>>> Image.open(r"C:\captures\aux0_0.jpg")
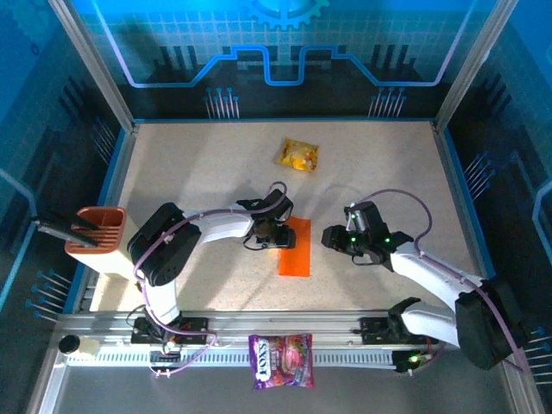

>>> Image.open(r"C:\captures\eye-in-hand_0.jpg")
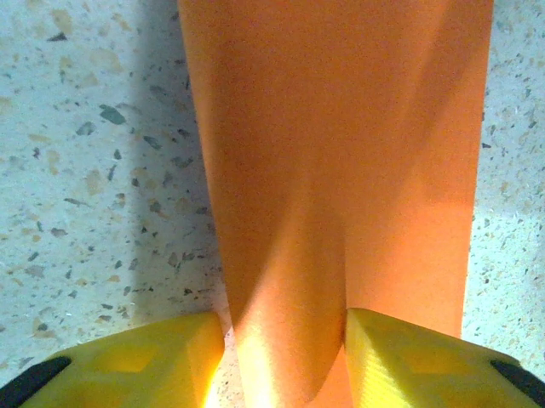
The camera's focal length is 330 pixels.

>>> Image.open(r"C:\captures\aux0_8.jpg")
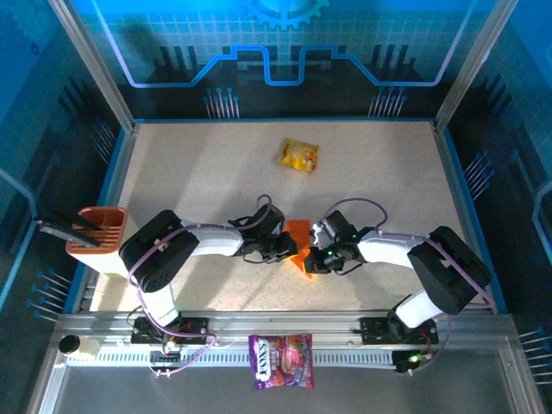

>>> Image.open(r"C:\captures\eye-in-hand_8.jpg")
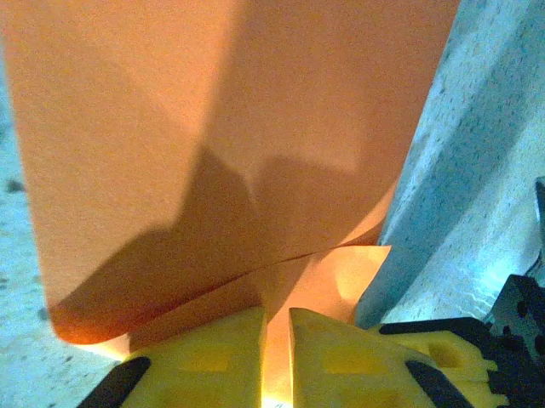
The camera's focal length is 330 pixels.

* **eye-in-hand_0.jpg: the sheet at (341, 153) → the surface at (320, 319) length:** 47 millimetres
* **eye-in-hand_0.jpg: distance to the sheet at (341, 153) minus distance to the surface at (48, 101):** 23 millimetres
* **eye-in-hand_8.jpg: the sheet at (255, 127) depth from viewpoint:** 67 millimetres
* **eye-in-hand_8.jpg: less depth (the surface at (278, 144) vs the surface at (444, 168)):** the surface at (278, 144)
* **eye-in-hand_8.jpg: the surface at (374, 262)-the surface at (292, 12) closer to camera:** the surface at (292, 12)
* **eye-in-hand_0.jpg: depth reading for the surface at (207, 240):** 83 millimetres
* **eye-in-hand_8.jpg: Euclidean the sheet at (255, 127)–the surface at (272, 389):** 92 millimetres
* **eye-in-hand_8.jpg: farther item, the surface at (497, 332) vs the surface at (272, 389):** the surface at (497, 332)
